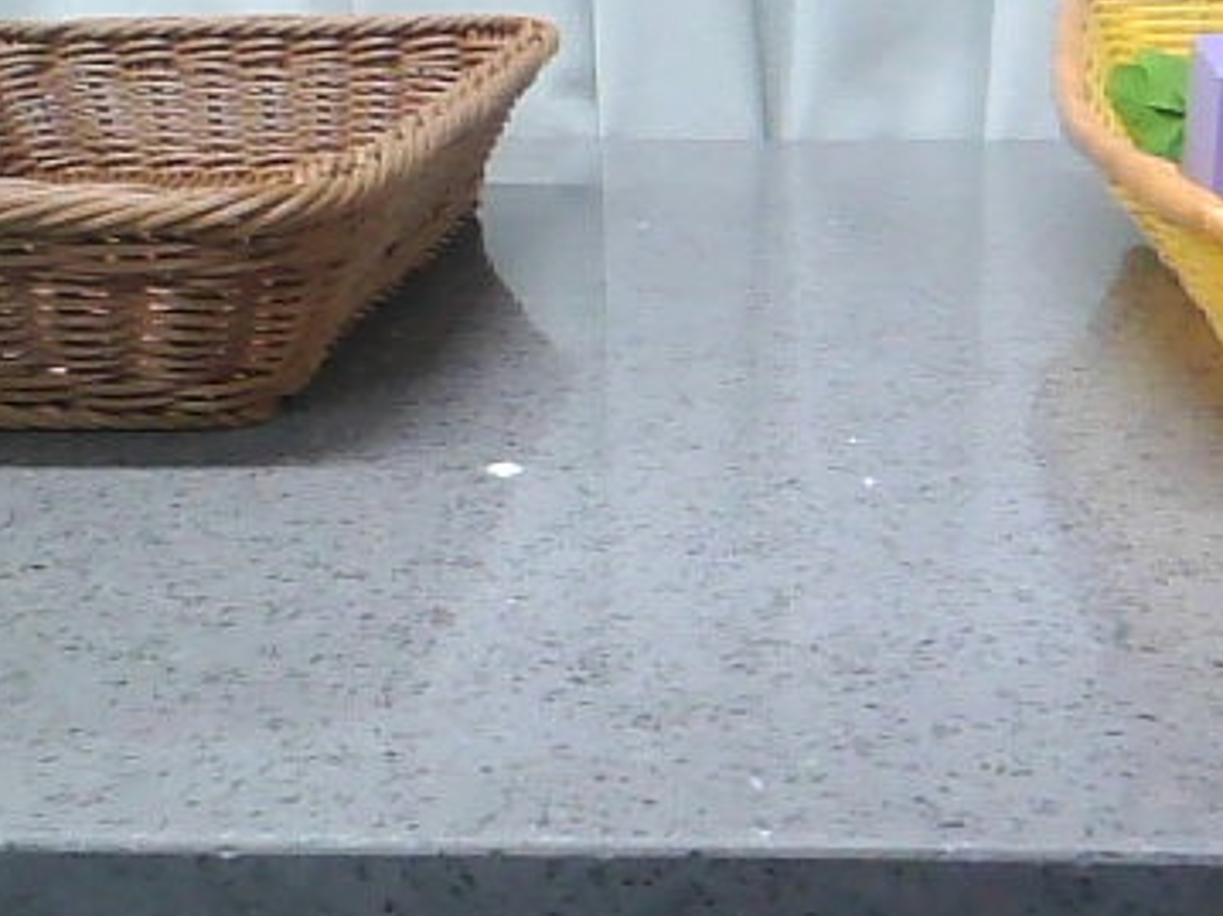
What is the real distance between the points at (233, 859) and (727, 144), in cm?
64.5
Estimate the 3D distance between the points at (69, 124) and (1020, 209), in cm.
44.0
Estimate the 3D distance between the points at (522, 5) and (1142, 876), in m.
0.68
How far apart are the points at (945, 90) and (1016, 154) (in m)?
0.05
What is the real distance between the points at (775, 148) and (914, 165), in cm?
7.1
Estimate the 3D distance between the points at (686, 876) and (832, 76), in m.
0.64
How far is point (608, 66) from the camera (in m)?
0.83
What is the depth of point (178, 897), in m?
0.26
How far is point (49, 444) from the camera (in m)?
0.42
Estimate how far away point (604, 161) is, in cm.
84.1
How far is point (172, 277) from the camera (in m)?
0.37
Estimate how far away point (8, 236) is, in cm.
36.2
